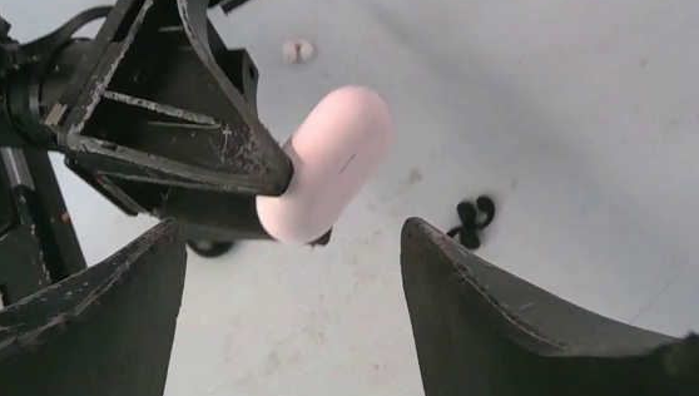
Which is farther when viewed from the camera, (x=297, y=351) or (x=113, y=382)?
(x=297, y=351)

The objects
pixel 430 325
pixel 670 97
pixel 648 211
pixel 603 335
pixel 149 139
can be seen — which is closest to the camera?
pixel 603 335

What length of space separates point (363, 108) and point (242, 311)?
0.26 metres

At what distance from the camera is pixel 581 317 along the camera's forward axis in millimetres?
86

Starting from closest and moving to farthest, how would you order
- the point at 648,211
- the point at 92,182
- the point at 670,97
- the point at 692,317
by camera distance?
the point at 92,182
the point at 692,317
the point at 648,211
the point at 670,97

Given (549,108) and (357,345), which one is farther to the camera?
(549,108)

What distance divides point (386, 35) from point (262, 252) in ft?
0.70

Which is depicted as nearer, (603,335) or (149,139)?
(603,335)

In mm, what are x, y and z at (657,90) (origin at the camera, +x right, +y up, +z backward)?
(221, 78, -408)

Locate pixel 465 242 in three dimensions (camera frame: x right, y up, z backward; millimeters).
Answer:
(79, -30, -388)

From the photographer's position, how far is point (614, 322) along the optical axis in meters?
0.08

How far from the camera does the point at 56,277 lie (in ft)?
1.46

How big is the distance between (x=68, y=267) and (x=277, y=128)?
0.22 meters

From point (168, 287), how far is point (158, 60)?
117 mm

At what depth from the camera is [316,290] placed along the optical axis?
400 mm

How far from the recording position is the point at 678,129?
1.299 ft

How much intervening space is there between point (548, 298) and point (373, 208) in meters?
0.32

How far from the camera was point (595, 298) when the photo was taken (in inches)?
14.46

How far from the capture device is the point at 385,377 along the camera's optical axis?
372mm

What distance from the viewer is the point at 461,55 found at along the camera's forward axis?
447mm

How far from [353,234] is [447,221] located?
0.226ft

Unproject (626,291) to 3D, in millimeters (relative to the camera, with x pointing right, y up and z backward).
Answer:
(175, -59, -365)

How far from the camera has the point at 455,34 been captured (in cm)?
45.5
